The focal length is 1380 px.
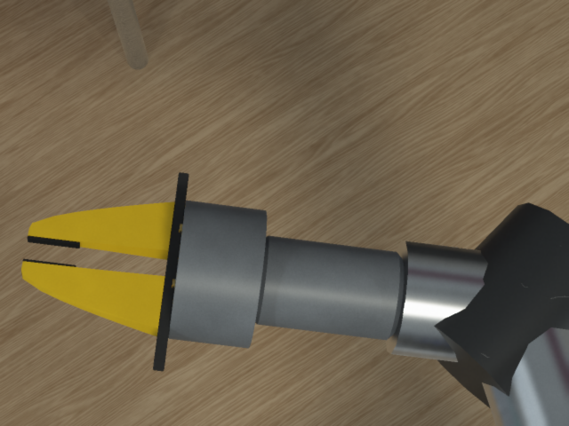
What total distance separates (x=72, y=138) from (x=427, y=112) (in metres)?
0.460

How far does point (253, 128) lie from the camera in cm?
177.8

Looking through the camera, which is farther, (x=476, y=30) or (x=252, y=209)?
(x=476, y=30)

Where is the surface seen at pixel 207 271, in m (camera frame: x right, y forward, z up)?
(-0.040, 0.721, -0.031)

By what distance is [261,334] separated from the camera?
171.3cm

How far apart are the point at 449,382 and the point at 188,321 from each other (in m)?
1.012

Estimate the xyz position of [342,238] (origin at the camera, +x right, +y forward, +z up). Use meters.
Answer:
(0.074, 1.743, -0.032)

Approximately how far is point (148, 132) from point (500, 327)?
1.099 m

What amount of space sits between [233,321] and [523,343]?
0.505 ft

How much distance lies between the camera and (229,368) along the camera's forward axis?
1703 mm

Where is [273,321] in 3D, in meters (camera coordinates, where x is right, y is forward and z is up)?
(-0.006, 0.750, -0.059)

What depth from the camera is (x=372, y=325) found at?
748 mm

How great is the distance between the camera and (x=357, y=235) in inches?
68.64

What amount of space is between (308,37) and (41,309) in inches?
19.45

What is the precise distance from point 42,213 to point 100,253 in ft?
0.303

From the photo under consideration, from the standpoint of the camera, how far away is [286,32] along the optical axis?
1.810 m

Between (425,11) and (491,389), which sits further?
(425,11)

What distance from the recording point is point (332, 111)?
1.784m

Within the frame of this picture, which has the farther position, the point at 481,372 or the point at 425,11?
the point at 425,11

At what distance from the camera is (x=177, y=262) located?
75.4 cm

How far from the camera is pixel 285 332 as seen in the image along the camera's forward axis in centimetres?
171.4
